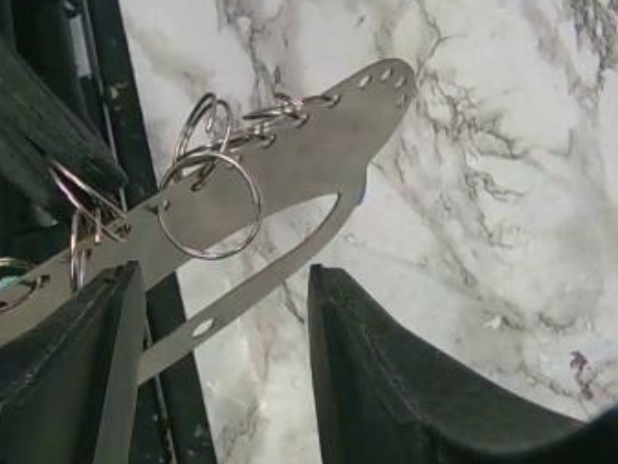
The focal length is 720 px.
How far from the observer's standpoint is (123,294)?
122 mm

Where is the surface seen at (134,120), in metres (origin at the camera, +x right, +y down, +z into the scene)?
(-0.126, -0.081, 0.507)

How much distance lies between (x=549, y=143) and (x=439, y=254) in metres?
0.093

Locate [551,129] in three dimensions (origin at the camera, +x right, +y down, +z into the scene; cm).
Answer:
(14.4, -6.2, 43.8)

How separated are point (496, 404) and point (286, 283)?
36.9 cm

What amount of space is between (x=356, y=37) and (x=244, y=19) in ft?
0.280

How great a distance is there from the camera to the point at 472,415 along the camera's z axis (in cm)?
7.3

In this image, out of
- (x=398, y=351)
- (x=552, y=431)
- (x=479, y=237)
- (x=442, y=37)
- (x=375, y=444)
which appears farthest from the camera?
(x=442, y=37)

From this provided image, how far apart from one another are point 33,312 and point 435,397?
3.77 inches

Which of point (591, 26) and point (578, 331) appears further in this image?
point (591, 26)

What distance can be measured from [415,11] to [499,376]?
0.241m

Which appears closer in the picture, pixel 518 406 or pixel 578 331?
pixel 518 406

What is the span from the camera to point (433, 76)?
0.465 m

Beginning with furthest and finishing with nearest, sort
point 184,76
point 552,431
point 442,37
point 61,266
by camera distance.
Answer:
point 184,76
point 442,37
point 61,266
point 552,431

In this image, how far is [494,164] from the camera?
440 millimetres

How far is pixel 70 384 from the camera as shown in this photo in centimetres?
9.0

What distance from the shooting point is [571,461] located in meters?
0.034

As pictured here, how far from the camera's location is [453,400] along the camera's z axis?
79mm

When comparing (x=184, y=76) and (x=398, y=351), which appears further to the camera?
(x=184, y=76)

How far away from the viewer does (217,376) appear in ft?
1.438

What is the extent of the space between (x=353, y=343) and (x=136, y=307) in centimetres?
5.2

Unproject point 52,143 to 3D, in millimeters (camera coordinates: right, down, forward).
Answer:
(-52, -18, 142)

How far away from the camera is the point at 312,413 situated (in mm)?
420
